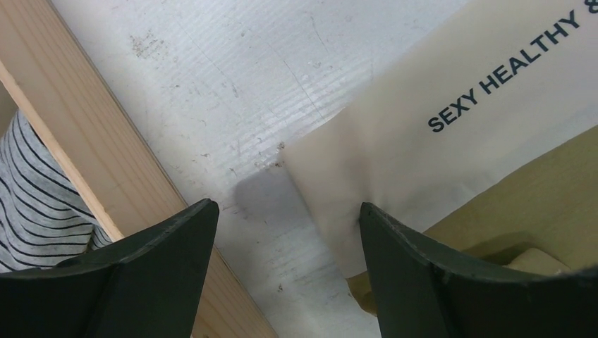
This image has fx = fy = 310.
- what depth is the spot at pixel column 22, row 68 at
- 130 millimeters
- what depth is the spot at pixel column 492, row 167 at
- 134 millimeters
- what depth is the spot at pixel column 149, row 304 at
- 84 millimeters
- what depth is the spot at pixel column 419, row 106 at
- 136 millimeters
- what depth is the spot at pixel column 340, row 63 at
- 140 millimeters
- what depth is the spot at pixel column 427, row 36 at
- 130 millimeters
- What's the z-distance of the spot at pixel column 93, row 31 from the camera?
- 164 millimeters
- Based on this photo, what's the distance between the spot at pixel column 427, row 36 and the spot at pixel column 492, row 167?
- 64 millimeters
